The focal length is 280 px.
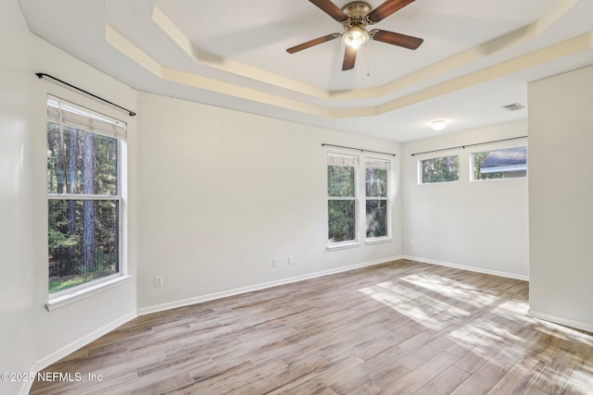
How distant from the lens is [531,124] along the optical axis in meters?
3.07

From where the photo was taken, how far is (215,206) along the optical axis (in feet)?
12.2

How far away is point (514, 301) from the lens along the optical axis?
3.53 meters

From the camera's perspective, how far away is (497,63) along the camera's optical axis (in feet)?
9.47

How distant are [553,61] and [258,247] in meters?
3.92

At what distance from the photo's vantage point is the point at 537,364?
2162 millimetres

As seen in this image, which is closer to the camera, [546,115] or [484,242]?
[546,115]

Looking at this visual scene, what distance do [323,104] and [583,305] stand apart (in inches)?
146

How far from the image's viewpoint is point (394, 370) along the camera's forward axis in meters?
2.12

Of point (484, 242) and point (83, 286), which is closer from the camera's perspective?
point (83, 286)

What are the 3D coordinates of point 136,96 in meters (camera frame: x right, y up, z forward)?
(-1.85, 1.17, 3.19)

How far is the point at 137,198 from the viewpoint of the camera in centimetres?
319

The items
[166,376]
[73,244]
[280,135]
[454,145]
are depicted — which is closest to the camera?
[166,376]

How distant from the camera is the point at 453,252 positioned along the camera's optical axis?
534cm

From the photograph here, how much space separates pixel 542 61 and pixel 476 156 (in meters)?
2.68

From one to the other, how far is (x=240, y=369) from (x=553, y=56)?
3.93 m

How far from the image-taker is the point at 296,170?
454cm

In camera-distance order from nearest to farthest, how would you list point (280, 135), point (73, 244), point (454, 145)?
point (73, 244), point (280, 135), point (454, 145)

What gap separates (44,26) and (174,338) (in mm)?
2776

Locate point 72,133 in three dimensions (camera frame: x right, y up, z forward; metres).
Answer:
(-2.07, 0.59, 2.55)

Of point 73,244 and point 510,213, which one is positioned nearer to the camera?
point 73,244

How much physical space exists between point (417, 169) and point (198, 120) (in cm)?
455

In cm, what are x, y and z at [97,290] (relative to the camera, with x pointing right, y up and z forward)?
(-191, -89, 265)
